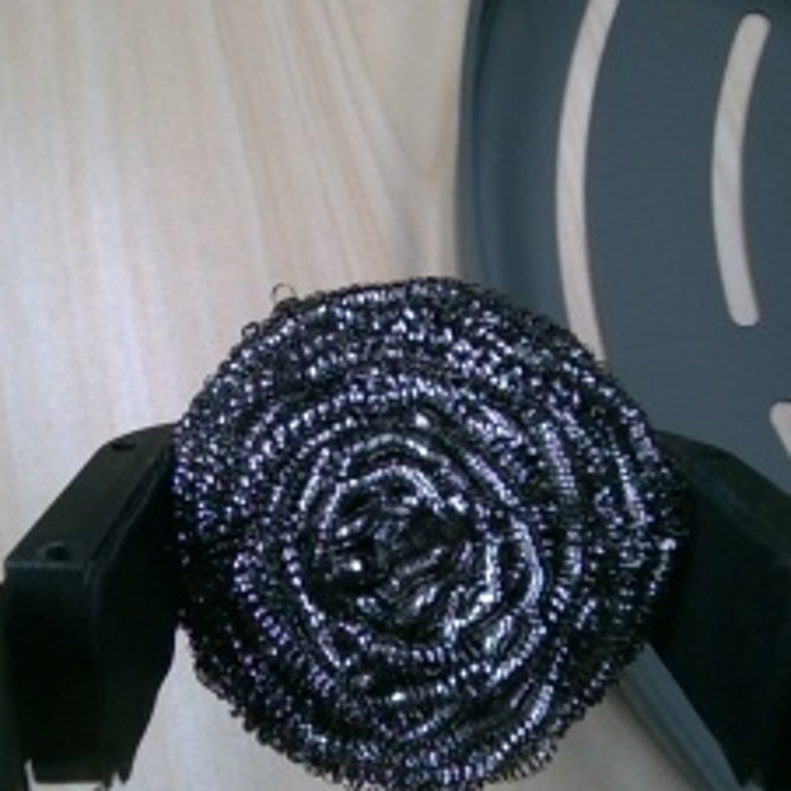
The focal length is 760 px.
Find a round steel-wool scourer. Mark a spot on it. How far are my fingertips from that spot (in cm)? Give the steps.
Where the fingertips would meet: pixel (391, 463), depth: about 11.2 cm
Round steel-wool scourer: pixel (428, 488), depth: about 6.7 cm
Ahead = object depth - fingertip depth = 6.7 - 11.2 = -4.5 cm
Right of the fingertips: about 0.0 cm
Down from the fingertips: about -0.1 cm
Straight-line distance = sqrt(ahead^2 + right^2 + down^2) = sqrt((-4.5)^2 + 0.0^2 + (-0.1)^2) = 4.5 cm
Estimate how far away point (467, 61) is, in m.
0.21
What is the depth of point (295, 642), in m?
0.07
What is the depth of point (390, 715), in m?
0.07
